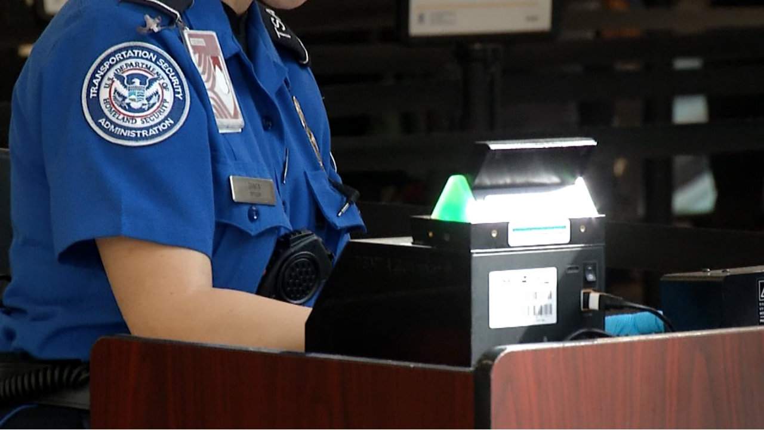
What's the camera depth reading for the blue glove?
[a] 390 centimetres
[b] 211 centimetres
[b]
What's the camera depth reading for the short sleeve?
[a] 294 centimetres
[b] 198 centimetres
[b]
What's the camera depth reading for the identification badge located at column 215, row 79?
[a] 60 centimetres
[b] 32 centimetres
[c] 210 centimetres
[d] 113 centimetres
[c]
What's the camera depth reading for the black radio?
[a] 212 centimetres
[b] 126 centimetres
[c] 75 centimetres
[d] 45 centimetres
[a]
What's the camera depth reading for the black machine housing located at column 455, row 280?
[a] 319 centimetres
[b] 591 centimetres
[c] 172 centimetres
[c]
